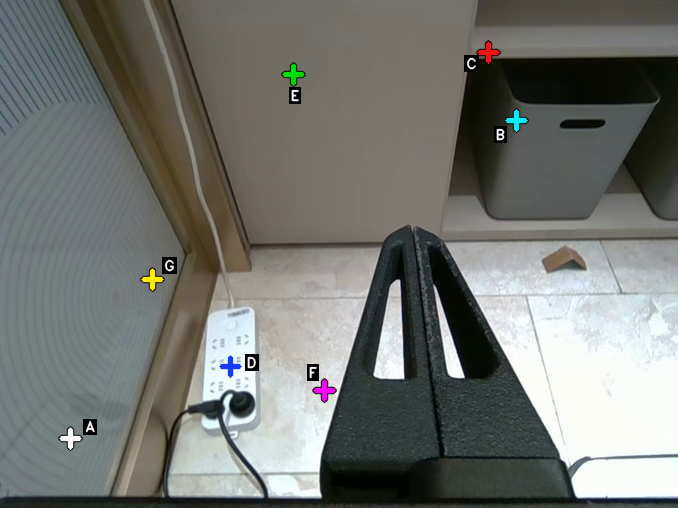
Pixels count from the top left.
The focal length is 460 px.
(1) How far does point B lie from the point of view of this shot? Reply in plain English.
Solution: I'd estimate 780 millimetres.
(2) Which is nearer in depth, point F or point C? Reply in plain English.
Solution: Point C is closer to the camera.
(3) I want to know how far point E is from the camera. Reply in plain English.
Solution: About 695 millimetres from the camera.
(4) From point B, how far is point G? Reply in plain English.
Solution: About 660 millimetres, straight-line.
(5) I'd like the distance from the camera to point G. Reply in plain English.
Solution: That's 740 millimetres.
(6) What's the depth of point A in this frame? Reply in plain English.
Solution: About 541 millimetres.
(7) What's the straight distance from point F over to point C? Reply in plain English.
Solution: I'd say 615 millimetres.
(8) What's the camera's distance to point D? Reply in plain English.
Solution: Roughly 809 millimetres.
